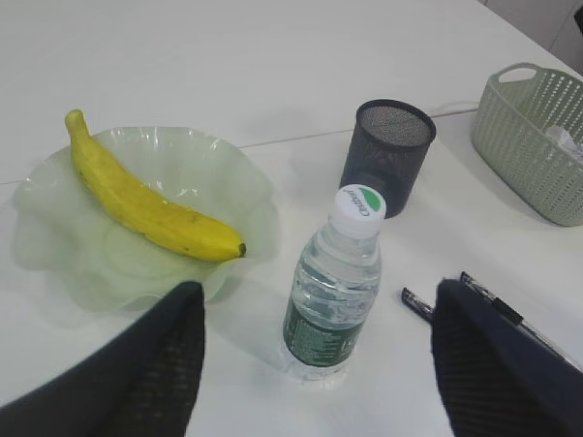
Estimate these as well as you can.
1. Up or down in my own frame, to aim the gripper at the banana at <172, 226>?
down
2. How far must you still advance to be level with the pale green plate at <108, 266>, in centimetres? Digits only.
27.0
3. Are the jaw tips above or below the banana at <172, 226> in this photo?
below
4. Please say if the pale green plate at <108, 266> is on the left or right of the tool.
left
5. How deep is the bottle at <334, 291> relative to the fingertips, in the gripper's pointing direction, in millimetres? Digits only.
159
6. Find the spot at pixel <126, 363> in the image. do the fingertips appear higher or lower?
higher
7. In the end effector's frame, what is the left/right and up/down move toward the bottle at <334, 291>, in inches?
0.5 to the right / 3.8 down
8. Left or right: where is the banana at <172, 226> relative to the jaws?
left
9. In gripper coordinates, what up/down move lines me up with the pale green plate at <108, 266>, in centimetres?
14.4 down
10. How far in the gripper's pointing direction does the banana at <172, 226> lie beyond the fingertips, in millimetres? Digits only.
281
